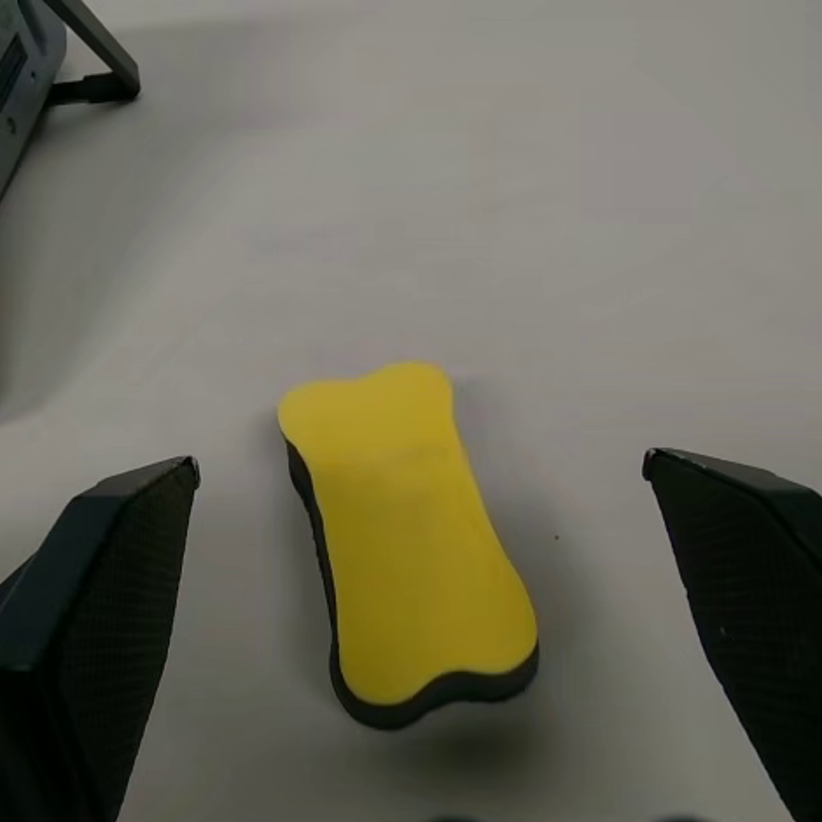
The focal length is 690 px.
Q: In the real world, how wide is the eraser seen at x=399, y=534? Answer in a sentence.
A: The width across the eraser seen at x=399, y=534 works out to 3.3 cm.
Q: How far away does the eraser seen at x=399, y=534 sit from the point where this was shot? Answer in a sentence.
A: From the viewpoint of this photo, the eraser seen at x=399, y=534 is 12.8 cm away.
